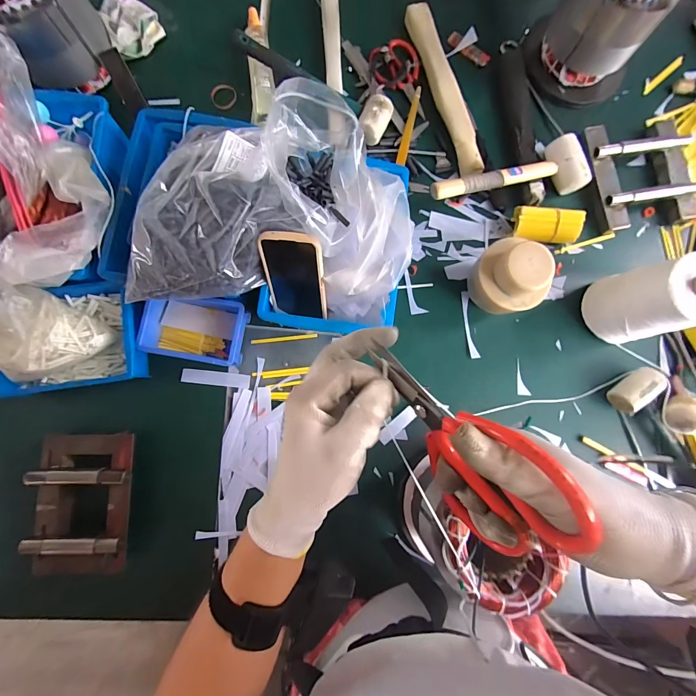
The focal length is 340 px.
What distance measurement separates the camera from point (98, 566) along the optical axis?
1.607 ft

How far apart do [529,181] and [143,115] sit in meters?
0.650

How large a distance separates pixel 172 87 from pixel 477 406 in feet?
2.602

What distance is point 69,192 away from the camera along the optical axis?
45.1 centimetres

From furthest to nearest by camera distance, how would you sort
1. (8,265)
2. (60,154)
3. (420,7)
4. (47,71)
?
1. (420,7)
2. (47,71)
3. (60,154)
4. (8,265)

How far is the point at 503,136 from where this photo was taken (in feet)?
2.115

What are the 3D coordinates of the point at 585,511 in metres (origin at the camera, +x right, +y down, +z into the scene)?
(0.116, 0.080, 0.165)

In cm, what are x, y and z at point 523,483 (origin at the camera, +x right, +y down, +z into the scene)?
(9.2, 7.1, 17.7)

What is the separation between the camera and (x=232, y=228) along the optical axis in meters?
0.414

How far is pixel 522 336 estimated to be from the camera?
60.6cm

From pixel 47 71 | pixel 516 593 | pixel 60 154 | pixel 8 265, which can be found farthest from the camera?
pixel 47 71

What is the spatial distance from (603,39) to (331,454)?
2.717ft

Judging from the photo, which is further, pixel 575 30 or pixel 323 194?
pixel 575 30

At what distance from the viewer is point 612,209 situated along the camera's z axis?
0.615m

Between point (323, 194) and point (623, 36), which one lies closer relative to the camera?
point (323, 194)

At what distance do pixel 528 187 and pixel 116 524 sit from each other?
867mm

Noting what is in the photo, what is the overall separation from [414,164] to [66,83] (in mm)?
615

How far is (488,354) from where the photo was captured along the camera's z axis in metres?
0.598

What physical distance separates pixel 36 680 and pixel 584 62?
7.999ft

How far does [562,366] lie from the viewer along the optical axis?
60.4 cm

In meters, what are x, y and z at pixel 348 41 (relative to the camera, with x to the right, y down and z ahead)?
(0.002, -0.580, 0.637)

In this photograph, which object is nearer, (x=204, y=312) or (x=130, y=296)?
(x=130, y=296)

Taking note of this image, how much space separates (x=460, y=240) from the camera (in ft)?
2.039
